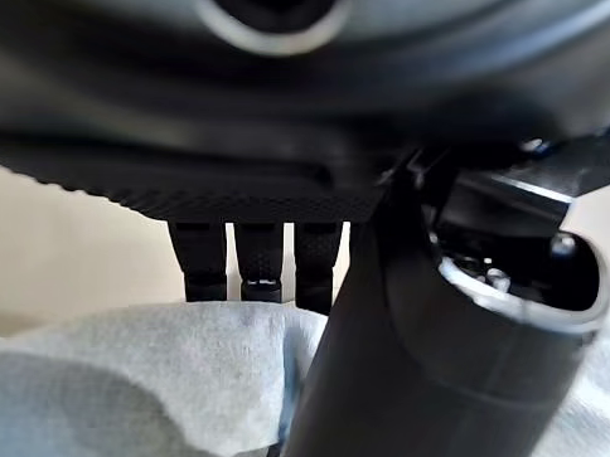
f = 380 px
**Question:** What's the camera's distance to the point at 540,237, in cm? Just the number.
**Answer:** 6.5

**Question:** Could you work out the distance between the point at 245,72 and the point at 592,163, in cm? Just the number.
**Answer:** 5.6

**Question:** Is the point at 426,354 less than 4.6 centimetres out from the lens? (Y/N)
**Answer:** N.

